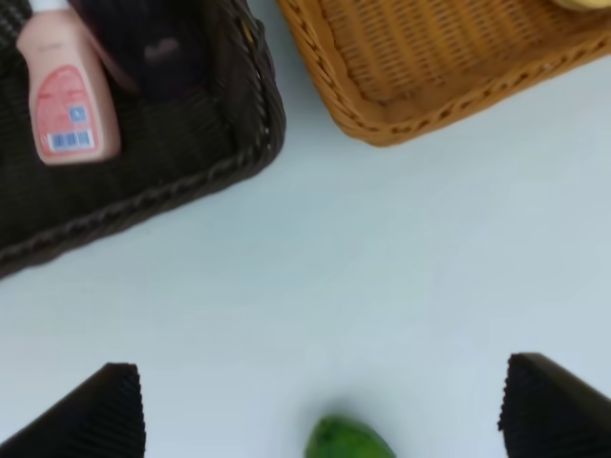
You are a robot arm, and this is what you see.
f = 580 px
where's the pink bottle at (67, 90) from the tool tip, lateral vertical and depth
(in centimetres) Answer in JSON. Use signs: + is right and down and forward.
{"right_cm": -15.1, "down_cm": -1.6, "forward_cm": 26.4}
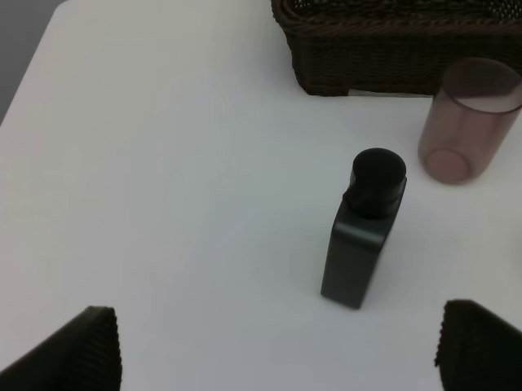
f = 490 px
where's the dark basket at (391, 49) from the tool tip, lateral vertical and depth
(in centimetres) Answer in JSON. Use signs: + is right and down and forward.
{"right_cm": 11.3, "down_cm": -2.4, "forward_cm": 36.5}
